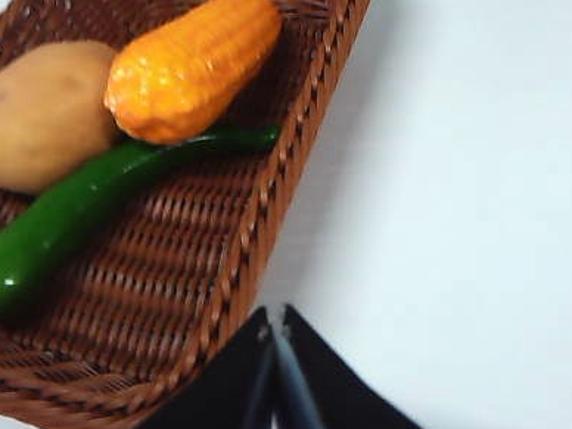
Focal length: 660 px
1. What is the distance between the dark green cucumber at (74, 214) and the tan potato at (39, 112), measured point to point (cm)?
~4.9 cm
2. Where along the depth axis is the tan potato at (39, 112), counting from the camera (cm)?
That's 29.8 cm.
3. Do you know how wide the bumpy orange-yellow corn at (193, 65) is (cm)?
The bumpy orange-yellow corn at (193, 65): about 4.8 cm.
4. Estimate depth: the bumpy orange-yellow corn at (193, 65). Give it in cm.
It's 28.6 cm away.
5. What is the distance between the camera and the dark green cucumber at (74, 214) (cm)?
29.2 cm, roughly.
